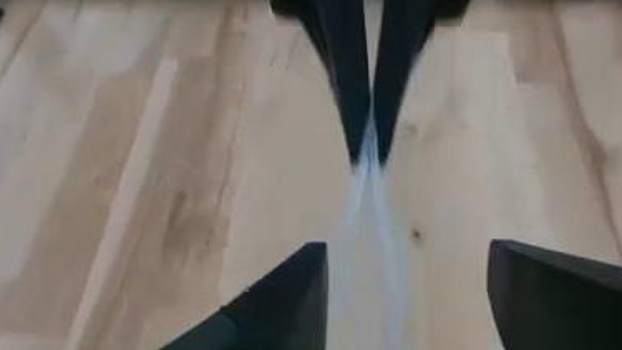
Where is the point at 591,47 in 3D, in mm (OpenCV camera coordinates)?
(252, -115, 460)

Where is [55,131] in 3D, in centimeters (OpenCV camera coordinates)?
(-20.1, -3.4, 44.2)

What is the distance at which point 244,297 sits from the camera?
0.081 meters

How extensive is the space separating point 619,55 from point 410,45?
1.295 ft

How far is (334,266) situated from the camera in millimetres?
355

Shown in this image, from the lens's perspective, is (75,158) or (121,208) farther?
(75,158)

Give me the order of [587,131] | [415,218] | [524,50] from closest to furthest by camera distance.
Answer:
1. [415,218]
2. [587,131]
3. [524,50]

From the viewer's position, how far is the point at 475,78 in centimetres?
44.6

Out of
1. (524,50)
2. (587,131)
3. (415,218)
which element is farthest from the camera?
(524,50)

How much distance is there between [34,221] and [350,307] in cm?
23.1

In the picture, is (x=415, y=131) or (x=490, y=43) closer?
(x=415, y=131)

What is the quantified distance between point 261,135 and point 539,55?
25.4 cm

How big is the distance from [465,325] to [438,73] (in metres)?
0.221

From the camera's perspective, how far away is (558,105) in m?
0.422

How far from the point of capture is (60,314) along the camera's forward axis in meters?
0.351

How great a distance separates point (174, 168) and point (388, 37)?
292 millimetres

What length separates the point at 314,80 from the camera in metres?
0.457

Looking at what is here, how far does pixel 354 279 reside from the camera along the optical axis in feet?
1.144

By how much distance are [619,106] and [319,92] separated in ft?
0.810

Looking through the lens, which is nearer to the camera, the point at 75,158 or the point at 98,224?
the point at 98,224

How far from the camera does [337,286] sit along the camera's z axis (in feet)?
1.139

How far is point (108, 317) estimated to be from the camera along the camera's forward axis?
0.347 metres

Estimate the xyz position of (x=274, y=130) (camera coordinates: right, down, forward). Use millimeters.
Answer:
(-28, -35, 428)
